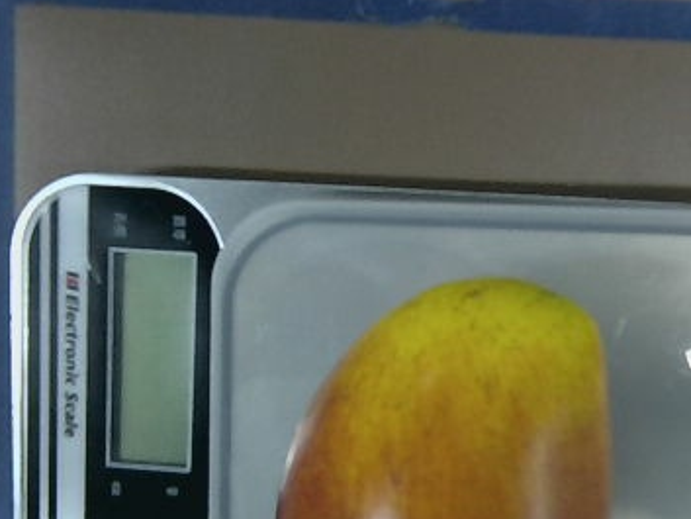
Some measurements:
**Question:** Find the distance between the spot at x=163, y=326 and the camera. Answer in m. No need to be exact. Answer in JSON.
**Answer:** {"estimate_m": 0.22}

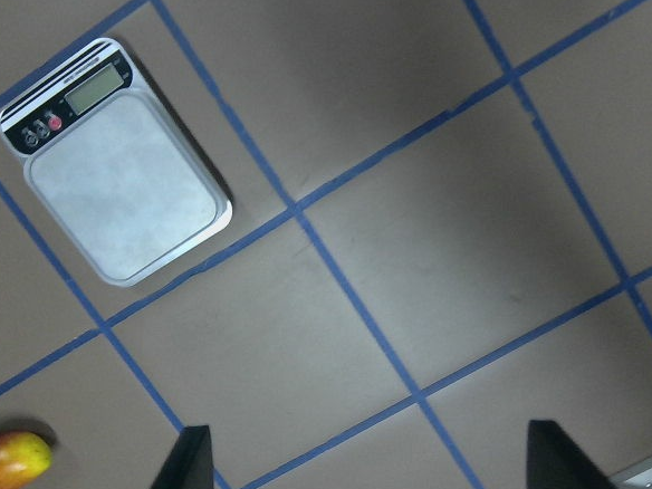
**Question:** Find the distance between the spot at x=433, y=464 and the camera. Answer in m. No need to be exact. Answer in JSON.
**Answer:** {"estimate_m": 0.56}

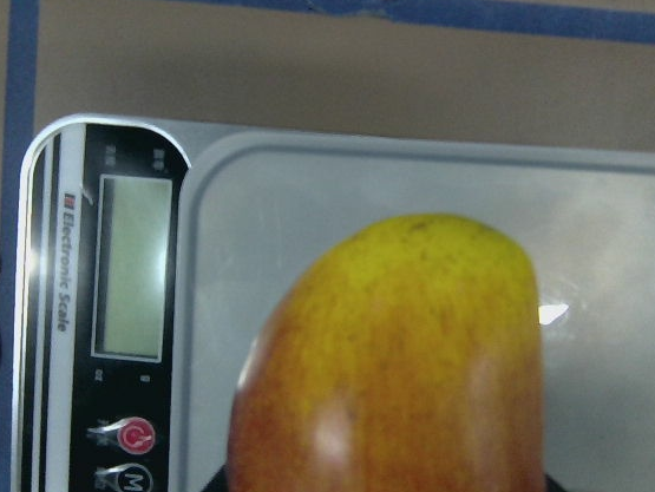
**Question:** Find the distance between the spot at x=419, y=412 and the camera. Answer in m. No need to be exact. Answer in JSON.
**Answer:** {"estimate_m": 0.10}

